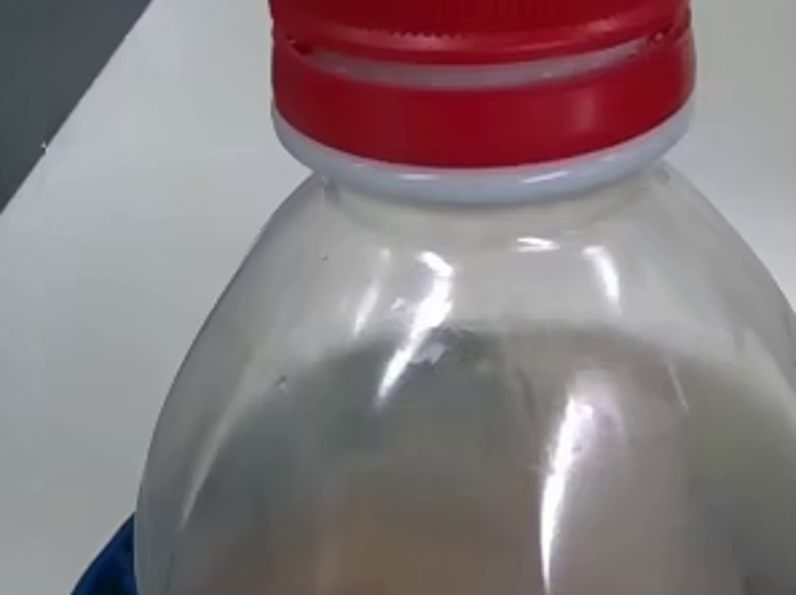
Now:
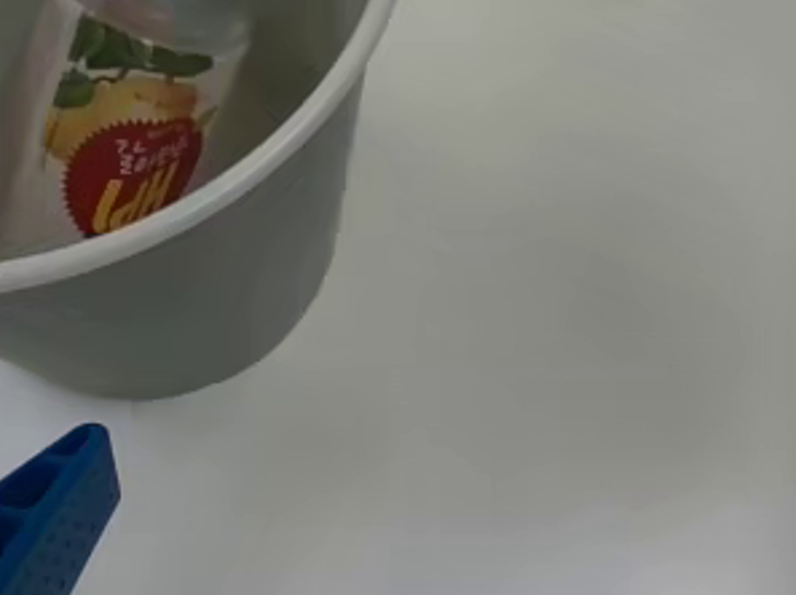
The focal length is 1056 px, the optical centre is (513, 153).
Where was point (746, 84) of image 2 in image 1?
out of view
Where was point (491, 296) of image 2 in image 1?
out of view
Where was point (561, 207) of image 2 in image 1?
out of view
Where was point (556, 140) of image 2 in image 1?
out of view
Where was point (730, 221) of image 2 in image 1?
out of view
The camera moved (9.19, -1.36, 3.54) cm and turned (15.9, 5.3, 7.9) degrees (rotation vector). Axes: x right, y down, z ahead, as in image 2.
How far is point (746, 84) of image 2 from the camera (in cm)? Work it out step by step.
In image 1: out of view, so can't triangulate
Depth ~ 53.5 cm
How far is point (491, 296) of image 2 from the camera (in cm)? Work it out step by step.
In image 1: out of view, so can't triangulate
Depth ~ 47.0 cm
